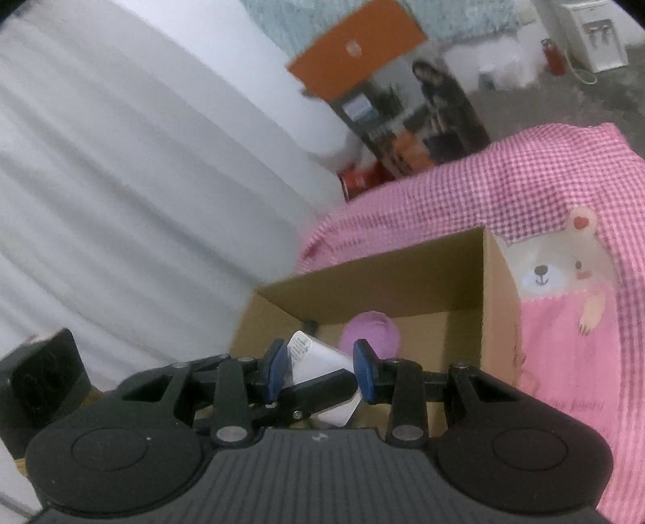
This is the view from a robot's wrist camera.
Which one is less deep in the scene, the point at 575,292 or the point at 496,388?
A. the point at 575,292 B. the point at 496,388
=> B
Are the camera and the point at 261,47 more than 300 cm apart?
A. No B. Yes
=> A
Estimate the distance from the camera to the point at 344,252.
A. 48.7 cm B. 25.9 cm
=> A
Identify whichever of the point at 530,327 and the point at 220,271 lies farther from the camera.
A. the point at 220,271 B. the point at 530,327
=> A
